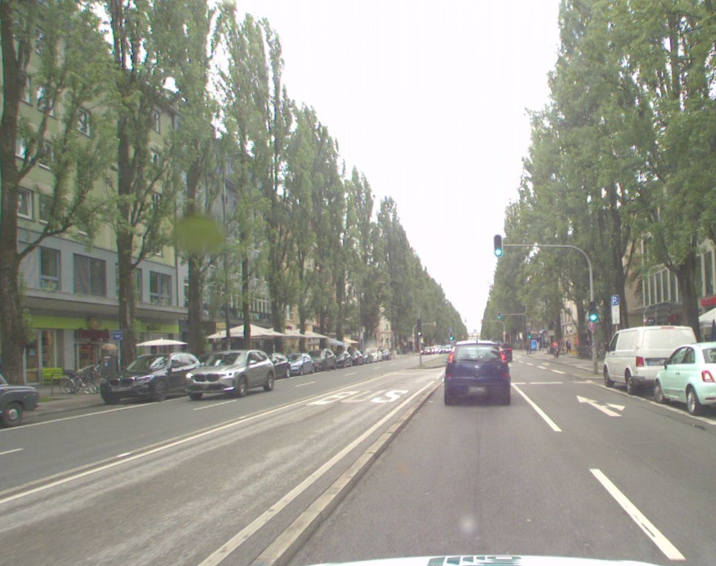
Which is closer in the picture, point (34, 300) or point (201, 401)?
point (201, 401)

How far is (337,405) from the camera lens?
13713mm

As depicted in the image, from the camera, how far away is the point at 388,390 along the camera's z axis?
60.4 ft

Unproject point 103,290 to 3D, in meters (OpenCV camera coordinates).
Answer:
(-14.47, 0.62, 37.76)

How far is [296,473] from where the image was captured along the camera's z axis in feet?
21.4

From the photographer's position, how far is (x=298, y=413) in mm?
12354

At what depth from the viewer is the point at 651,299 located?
50330 millimetres

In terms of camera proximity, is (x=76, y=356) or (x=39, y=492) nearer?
(x=39, y=492)

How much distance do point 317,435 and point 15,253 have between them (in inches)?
722

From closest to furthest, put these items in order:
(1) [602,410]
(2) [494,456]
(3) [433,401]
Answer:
(2) [494,456] → (1) [602,410] → (3) [433,401]

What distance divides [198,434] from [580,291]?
128 ft

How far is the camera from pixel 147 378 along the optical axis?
20.8 metres

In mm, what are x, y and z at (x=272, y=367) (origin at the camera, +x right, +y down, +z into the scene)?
(-3071, 3348, 23391)

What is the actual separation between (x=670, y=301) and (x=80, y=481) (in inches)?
1900

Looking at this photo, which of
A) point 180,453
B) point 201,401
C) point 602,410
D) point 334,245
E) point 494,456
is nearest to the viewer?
point 494,456

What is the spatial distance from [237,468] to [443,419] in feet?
17.5

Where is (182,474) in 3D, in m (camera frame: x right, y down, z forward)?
(-1.89, 2.15, 6.79)

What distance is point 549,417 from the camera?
35.8 feet

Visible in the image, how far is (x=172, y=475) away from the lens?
679 cm

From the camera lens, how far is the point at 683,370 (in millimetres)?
11209

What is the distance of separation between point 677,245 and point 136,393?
69.0 ft

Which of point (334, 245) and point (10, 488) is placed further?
point (334, 245)

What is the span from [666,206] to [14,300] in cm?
2229
